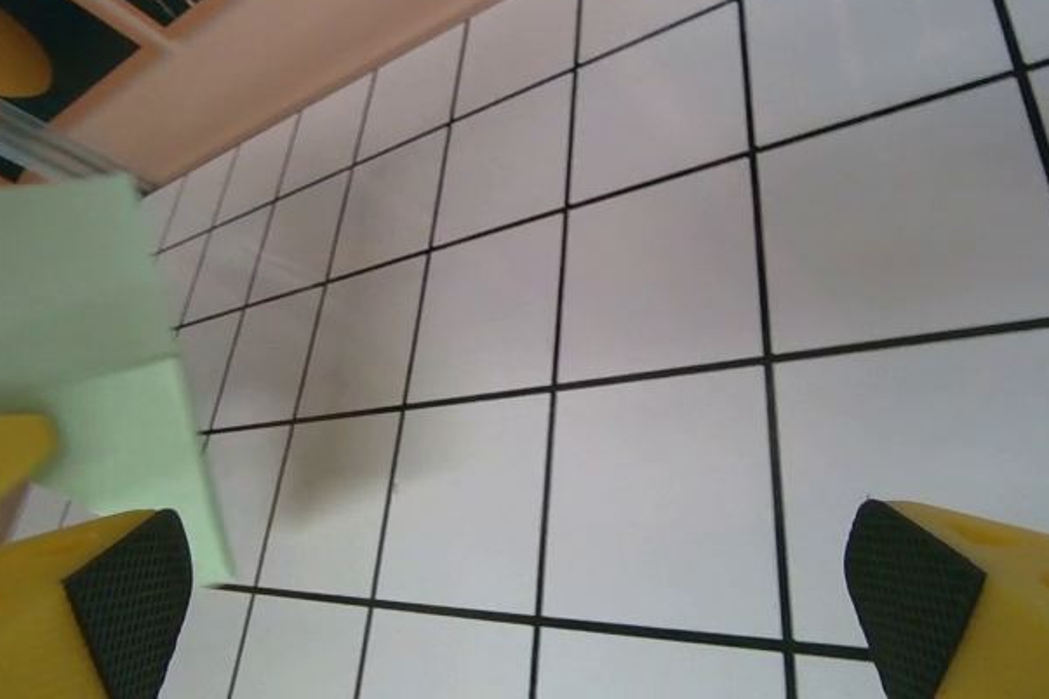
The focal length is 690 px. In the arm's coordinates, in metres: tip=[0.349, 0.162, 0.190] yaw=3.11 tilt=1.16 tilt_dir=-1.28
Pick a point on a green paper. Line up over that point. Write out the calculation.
Green paper: at (56, 306)
Going straight down, the gripper lands at: (861, 653)
Gap right in the picture: about -0.216 m
Gap up in the picture: about 0.122 m
Picture right, in the arm's axes = (cos(yaw), sin(yaw)) = (cos(3.11), sin(3.11)) = (-1.000, 0.032)
Picture up, in the arm's axes = (-sin(yaw), cos(yaw)) = (-0.032, -1.000)
Move = gap right * picture right + gap up * picture up = -0.216 * (-1.000, 0.032) + 0.122 * (-0.032, -1.000) = (0.212, -0.129) m
Target = tip + move = (0.349, 0.162) + (0.212, -0.129) = (0.561, 0.033) m
Distance to move = sqrt(0.212^2 + (-0.129)^2) = 0.248 m
Lined up before moving (within 0.02 m)? 0.248 >= 0.02, so no
